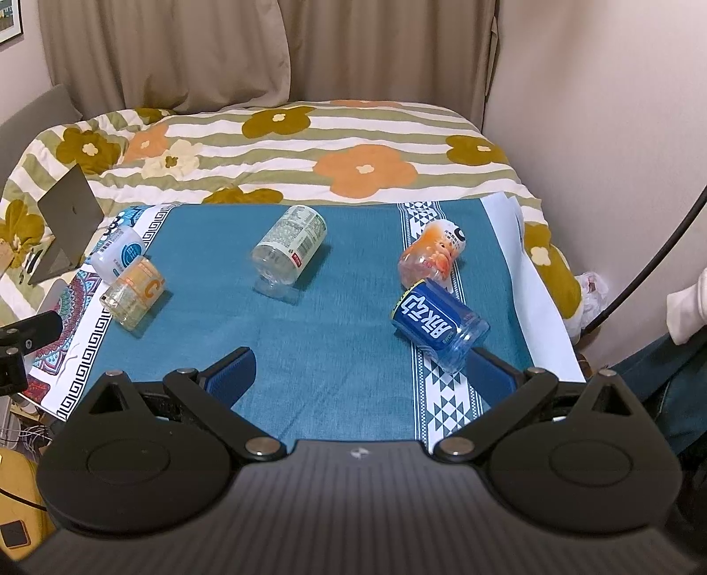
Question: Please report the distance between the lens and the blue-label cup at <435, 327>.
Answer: 298mm

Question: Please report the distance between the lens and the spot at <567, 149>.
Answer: 815mm

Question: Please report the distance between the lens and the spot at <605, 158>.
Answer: 655mm

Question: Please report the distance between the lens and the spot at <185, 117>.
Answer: 1144mm

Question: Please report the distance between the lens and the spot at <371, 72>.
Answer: 1312mm

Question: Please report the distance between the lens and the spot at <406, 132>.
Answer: 1070mm

